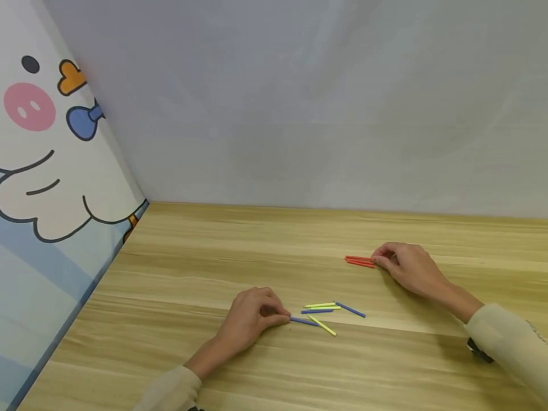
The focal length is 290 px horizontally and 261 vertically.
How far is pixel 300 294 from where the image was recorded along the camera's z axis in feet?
1.86

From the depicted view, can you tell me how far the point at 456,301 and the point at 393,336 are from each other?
12.1cm

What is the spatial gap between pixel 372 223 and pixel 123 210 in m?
0.60

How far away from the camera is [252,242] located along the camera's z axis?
2.201 ft

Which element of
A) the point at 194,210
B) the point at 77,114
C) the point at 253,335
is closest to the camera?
the point at 253,335

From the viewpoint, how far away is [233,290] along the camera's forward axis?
58.6 cm

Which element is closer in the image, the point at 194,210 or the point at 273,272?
the point at 273,272

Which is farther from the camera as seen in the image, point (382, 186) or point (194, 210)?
point (194, 210)

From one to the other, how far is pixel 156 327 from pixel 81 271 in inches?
8.70

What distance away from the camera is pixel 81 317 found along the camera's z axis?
561 millimetres

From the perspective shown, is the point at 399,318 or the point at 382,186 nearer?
the point at 399,318

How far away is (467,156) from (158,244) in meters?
0.70

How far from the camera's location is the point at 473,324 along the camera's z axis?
16.11 inches

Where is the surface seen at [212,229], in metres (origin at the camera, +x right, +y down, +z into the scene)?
(-0.151, 0.066, 0.704)

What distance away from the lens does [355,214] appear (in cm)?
69.4

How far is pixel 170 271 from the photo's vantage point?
631 millimetres

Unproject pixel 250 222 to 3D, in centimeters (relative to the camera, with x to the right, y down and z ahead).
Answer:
(-5.8, 4.7, 71.2)

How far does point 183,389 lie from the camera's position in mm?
378

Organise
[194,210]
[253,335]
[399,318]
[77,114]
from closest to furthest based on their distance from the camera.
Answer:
[253,335] < [399,318] < [77,114] < [194,210]

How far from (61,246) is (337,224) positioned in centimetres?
58.0

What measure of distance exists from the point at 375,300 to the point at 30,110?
717 mm

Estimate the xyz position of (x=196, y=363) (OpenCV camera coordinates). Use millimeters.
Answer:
(-111, 251, 409)

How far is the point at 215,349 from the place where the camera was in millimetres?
422
